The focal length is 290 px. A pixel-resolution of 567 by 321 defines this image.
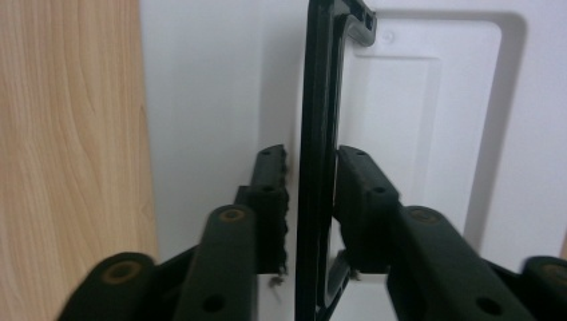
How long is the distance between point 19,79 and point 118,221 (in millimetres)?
159

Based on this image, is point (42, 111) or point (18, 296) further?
point (18, 296)

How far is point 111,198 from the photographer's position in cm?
29.0

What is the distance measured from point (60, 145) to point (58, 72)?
6.8 centimetres

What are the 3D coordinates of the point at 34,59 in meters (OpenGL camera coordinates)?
(-0.227, 0.092, -0.262)

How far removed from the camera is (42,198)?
0.30 m

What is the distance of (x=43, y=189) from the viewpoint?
29.4 cm

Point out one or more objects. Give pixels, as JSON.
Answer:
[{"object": "handle", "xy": [314, 100]}]

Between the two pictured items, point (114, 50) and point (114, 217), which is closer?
point (114, 50)

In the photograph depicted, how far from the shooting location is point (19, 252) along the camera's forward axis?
314mm

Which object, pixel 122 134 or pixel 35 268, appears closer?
pixel 122 134

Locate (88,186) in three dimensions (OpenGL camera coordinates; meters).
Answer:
(-0.195, -0.026, -0.289)

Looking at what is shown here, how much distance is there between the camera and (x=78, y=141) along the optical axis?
278 mm

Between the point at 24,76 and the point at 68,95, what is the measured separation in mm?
43

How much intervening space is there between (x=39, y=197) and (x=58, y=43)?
0.511ft

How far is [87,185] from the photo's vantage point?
0.29 m

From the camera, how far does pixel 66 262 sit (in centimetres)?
31.3

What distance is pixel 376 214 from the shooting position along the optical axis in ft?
0.25
